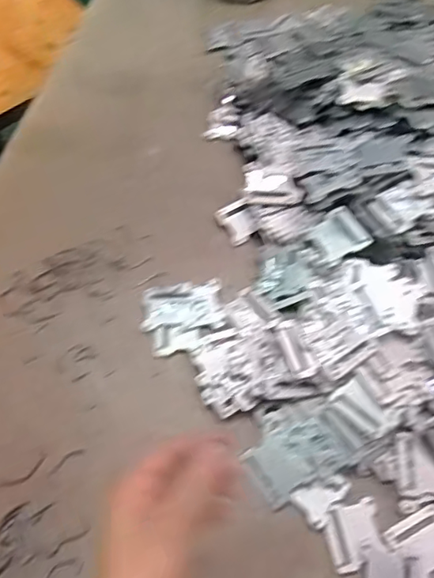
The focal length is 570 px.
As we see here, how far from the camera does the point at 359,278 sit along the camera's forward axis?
1.675 feet

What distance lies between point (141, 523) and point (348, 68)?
50.7 centimetres

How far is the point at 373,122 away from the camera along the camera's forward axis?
583 millimetres

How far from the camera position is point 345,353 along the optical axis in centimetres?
48.1

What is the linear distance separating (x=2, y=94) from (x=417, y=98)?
2.128 ft

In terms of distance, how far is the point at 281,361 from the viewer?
1.589 feet

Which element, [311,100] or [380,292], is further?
[311,100]

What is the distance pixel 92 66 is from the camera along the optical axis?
689mm

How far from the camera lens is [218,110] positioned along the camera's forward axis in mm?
666

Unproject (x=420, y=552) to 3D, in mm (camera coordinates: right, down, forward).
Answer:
(158, 205, 458)

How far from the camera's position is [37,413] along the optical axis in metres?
0.487

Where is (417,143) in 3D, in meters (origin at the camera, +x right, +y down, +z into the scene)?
(0.197, -0.143, 0.565)

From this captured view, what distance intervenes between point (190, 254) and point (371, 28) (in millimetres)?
399

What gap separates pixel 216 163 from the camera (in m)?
0.631

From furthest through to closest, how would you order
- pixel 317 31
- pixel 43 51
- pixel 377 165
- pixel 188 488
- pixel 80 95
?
pixel 43 51, pixel 317 31, pixel 80 95, pixel 377 165, pixel 188 488

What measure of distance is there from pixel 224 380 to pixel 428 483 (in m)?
0.182

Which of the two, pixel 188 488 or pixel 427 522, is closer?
pixel 188 488

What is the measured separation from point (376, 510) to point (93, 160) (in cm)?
44.4

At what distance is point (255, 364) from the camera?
491 mm

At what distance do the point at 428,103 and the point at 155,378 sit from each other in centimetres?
37.6

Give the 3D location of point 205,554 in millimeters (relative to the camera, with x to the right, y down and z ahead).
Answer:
(-9, 203, 440)

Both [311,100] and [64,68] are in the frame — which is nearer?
[311,100]

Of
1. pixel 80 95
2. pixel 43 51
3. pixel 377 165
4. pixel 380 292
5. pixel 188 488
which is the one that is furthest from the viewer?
pixel 43 51
